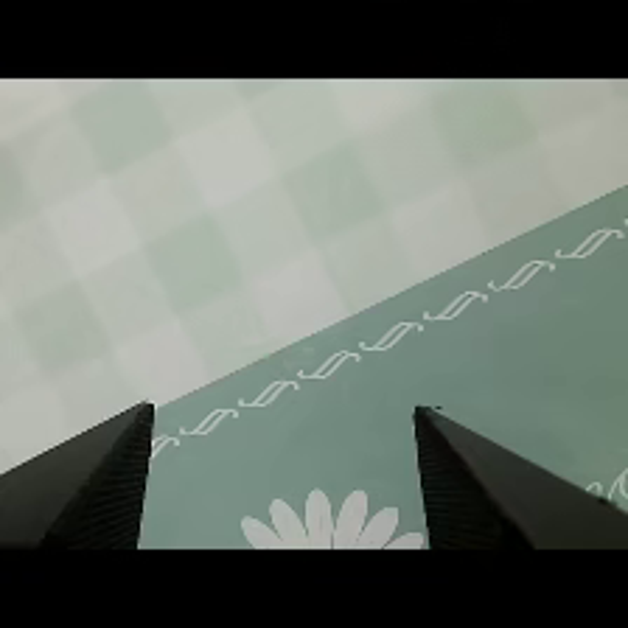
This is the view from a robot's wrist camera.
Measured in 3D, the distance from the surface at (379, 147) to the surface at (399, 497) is 0.180 metres.
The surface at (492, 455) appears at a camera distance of 0.096 metres.
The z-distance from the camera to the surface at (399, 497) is 0.354 metres.
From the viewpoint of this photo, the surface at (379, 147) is 0.327 metres away.
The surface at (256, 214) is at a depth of 0.336 metres.
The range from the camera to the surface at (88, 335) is 0.350 metres.
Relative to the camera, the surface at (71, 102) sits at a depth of 0.332 metres.
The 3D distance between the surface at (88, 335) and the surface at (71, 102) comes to 0.117 metres.
